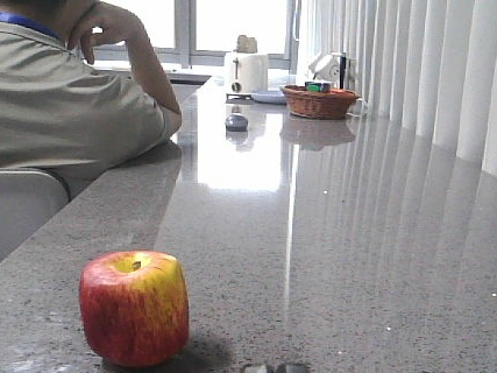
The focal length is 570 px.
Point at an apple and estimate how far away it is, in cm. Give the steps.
Location: (134, 308)
Edges: (131, 250), (137, 367)
Size in pixels = √((137 − 131)² + (367 − 250)²) = 117 px
Physical size ≈ 7.6 cm
Depth = focal length × physical size / size in pixels = 570 × 7.6 / 117 = 37.0 cm
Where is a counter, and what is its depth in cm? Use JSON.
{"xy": [417, 293], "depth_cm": 51.0}
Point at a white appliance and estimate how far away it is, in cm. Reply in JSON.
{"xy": [245, 72], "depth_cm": 219.3}
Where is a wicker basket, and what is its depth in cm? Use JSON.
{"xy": [320, 104], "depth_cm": 173.1}
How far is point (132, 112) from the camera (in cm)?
98.8
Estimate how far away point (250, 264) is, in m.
0.558
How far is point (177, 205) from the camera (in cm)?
75.0
